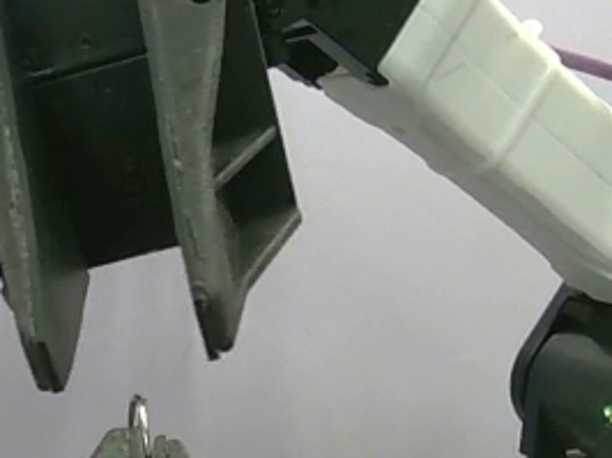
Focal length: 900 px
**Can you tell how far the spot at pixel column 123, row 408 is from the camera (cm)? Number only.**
76.6

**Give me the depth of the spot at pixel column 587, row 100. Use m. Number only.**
0.385

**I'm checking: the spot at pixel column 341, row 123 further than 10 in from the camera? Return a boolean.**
True

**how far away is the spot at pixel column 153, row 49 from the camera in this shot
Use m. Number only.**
0.191

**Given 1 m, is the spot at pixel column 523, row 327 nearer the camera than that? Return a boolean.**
True

